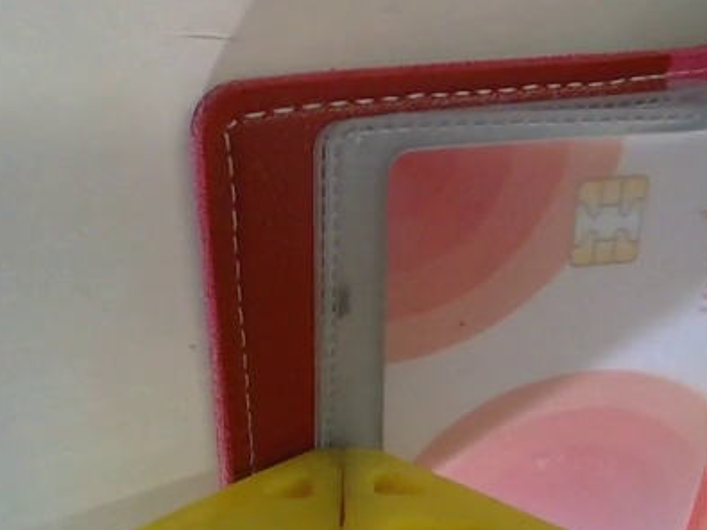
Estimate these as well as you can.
Comparing point (43, 217) and the white credit card at (564, 316), the more distant object is the white credit card at (564, 316).
The distance of the white credit card at (564, 316) from point (543, 24) is about 4 centimeters.
The distance from the camera to point (543, 24) is 9 centimeters.
The distance between the camera and point (417, 398) comes out to 9 centimeters.
Point (194, 491) has a depth from the camera of 9 centimeters.
The scene depth at point (514, 282) is 9 centimeters.
